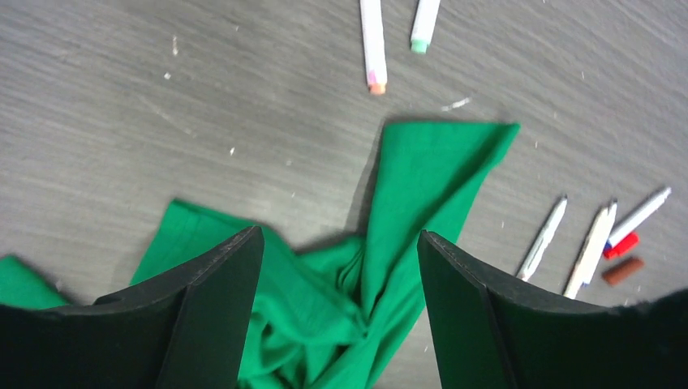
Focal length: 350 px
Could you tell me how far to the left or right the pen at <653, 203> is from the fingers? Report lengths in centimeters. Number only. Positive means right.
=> +29.4
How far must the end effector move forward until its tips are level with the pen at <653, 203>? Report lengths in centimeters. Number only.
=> 12.3
